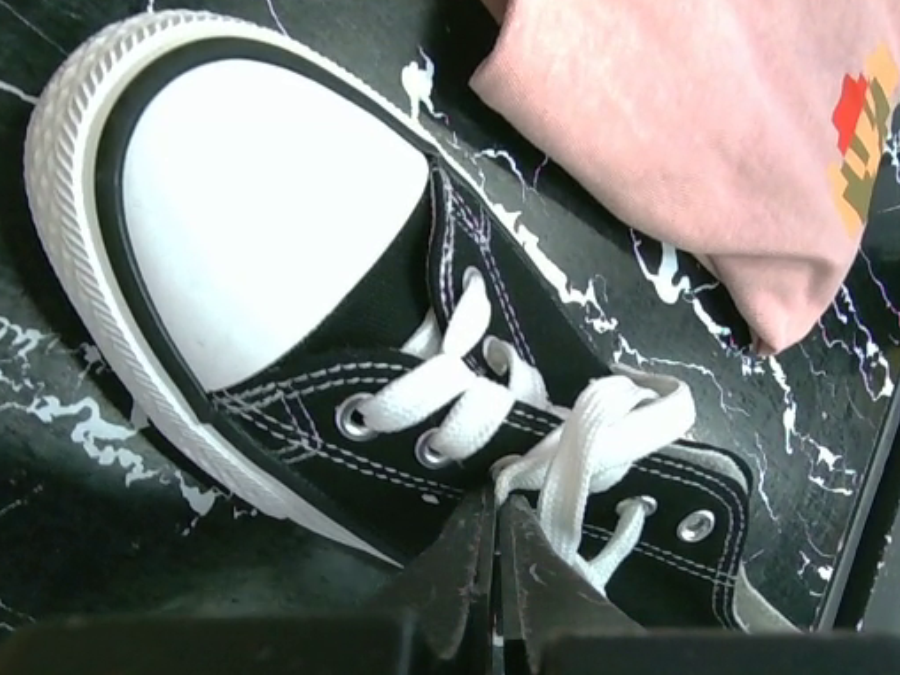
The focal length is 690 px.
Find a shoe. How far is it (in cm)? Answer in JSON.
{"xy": [309, 298], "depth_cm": 12.4}
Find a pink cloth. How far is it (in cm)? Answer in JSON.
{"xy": [718, 112], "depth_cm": 21.6}
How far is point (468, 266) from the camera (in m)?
0.151
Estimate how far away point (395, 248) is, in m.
0.136
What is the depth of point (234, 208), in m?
0.117
